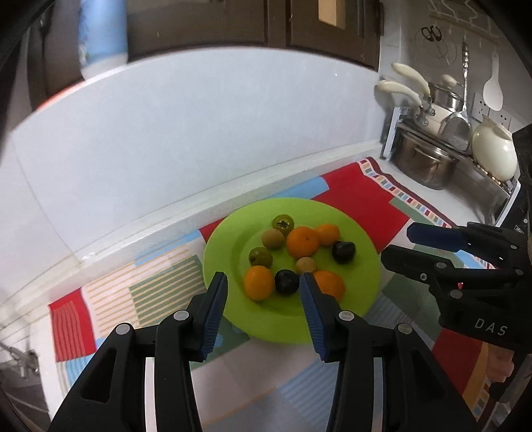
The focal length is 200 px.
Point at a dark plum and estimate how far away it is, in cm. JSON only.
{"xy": [287, 281], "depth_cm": 21.0}
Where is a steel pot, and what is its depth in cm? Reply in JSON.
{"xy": [422, 163], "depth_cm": 37.9}
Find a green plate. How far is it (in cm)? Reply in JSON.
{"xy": [362, 246], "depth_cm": 25.0}
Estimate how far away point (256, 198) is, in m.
0.315
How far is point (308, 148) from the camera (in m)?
0.341
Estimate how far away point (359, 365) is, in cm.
4.8
